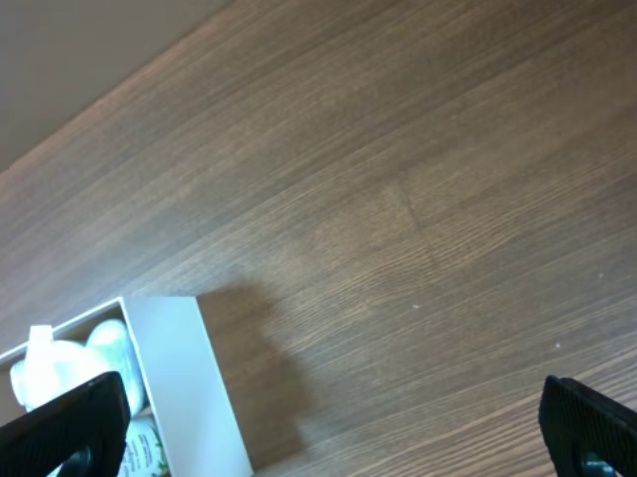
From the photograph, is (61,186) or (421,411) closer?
(421,411)

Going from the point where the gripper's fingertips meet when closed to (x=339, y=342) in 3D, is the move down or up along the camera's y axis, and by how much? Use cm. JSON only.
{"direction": "down", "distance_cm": 6.3}

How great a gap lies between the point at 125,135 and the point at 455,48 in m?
0.384

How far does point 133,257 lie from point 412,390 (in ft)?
1.089

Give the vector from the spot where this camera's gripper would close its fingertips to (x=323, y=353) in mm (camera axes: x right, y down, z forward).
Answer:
(-1, 74, 314)

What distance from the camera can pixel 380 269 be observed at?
401 mm

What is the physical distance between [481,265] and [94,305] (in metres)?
0.420

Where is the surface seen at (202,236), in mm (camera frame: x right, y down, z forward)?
(-123, -2, 468)

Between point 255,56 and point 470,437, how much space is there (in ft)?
1.437

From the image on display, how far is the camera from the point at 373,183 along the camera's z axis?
1.361ft

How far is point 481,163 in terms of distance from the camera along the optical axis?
384 millimetres

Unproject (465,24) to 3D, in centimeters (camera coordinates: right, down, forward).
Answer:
(14.3, -20.8, 40.7)

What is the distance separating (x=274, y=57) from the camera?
47.1 centimetres

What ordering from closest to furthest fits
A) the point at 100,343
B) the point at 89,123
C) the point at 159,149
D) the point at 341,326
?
the point at 100,343, the point at 341,326, the point at 159,149, the point at 89,123

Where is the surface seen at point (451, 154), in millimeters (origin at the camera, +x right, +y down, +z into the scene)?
(125, -79, 394)

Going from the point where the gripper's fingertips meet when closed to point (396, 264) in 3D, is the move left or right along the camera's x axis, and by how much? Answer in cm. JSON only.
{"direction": "right", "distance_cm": 6.7}

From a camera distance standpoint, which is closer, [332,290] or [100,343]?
[100,343]

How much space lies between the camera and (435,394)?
1.216 feet

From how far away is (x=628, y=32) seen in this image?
35.8 centimetres

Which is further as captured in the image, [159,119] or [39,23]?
[159,119]

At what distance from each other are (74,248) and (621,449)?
566mm

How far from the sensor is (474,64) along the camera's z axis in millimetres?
399

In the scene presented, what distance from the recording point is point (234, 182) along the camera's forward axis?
0.465 meters

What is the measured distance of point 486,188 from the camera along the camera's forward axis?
1.247ft

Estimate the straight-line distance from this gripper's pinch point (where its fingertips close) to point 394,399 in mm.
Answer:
313

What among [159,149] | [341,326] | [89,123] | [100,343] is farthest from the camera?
[89,123]

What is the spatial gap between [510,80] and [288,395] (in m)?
0.362
